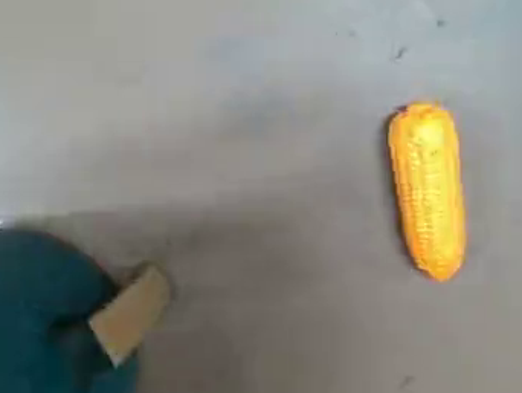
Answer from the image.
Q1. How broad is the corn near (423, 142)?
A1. 0.044 metres

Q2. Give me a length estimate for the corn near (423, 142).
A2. 0.131 metres

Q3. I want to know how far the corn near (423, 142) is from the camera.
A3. 0.406 metres

